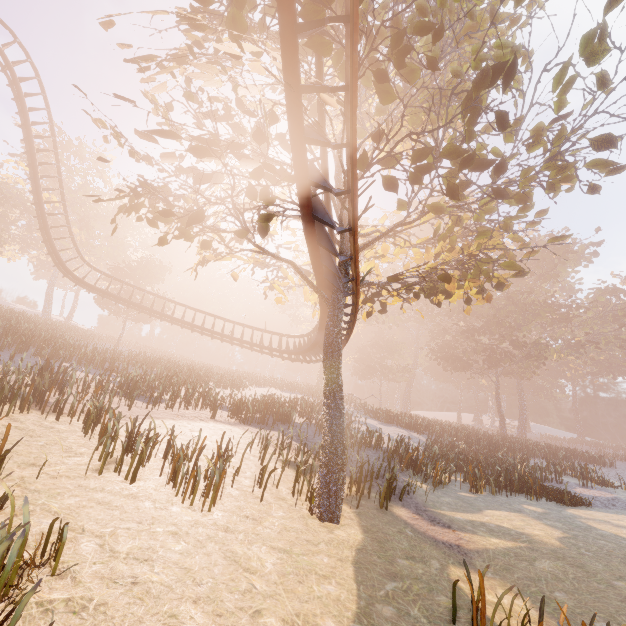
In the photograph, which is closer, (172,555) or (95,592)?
(95,592)

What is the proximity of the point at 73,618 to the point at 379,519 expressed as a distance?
23.9ft

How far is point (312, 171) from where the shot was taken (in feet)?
25.8

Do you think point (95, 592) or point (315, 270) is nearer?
point (95, 592)

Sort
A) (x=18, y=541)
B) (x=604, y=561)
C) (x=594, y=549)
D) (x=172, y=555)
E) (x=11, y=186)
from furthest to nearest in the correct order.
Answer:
(x=11, y=186) → (x=594, y=549) → (x=604, y=561) → (x=172, y=555) → (x=18, y=541)

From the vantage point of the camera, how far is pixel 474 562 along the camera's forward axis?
7560mm

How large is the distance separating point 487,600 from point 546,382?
8224 centimetres

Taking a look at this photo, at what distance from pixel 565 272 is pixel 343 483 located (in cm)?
6060

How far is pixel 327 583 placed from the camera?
18.7 feet

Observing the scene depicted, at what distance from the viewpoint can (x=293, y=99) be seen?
6504 millimetres

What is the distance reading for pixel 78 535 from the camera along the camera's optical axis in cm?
538

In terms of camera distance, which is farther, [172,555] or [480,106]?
[480,106]

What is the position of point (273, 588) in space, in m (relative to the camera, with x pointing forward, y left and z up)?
(5.24, 0.65, -4.53)

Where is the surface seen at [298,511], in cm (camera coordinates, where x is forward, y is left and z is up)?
(827, 38, -514)

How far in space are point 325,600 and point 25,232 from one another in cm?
6223

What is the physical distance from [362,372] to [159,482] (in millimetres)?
45539

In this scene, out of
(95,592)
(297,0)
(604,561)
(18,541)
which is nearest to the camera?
(18,541)

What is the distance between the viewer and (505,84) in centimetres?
621

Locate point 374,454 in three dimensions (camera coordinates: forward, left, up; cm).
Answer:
(1641, -316, -726)

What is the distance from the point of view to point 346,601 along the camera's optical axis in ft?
17.5

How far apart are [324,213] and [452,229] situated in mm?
6489

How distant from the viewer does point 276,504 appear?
27.4 feet

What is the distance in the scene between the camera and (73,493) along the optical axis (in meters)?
6.57
